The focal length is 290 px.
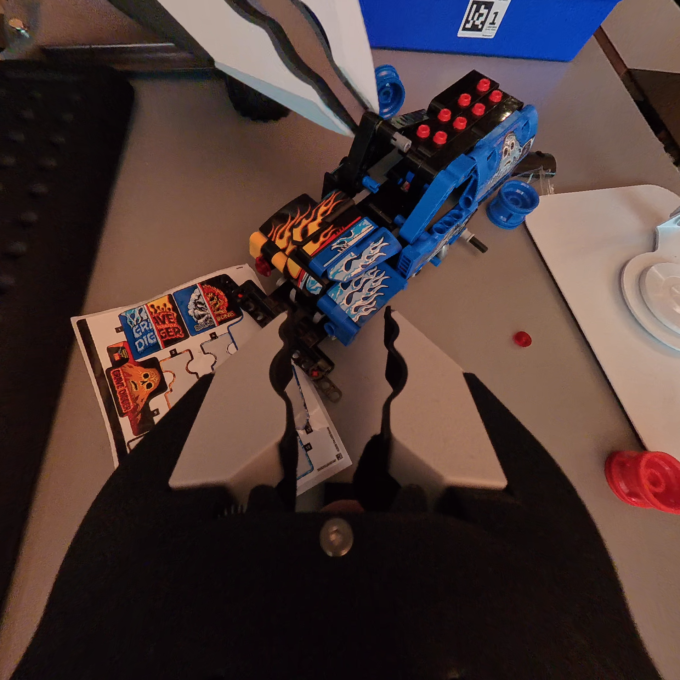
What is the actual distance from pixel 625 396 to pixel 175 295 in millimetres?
298

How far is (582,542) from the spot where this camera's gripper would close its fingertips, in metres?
0.121

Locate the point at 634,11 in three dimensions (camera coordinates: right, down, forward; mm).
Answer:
(403, -450, 391)

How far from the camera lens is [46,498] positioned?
0.454 feet

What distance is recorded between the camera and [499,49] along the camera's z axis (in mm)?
307

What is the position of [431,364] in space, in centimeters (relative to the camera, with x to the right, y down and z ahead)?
(3.1, 0.8, 9.7)

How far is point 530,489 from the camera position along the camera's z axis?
0.061 meters

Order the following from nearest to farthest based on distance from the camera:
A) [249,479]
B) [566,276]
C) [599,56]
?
1. [249,479]
2. [566,276]
3. [599,56]

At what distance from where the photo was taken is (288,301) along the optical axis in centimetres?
15.8

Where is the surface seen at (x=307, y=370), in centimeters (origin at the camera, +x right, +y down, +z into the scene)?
(-1.8, 1.7, 16.0)

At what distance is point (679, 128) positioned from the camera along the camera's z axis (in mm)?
306

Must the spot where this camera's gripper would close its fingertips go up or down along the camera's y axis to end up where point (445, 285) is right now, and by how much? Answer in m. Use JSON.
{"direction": "up", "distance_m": 0.024}

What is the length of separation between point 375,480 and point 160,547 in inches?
4.87

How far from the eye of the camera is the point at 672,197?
0.849 feet

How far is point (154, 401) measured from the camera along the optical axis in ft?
0.521

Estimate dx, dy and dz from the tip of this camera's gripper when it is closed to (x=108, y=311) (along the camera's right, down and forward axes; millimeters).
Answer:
(-140, -3, 19)

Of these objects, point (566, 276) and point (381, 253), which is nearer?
point (381, 253)

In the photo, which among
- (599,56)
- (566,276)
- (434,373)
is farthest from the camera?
(599,56)

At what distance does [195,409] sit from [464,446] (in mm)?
71

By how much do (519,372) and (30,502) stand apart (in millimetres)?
278

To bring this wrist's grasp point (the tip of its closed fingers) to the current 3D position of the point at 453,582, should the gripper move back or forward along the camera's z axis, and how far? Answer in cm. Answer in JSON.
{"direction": "back", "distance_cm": 10.8}

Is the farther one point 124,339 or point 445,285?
point 445,285

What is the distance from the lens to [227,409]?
0.078m

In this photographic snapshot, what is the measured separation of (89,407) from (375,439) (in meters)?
0.157

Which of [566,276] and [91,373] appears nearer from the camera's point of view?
[91,373]

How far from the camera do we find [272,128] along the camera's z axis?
24.2 centimetres

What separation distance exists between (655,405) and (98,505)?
285 millimetres
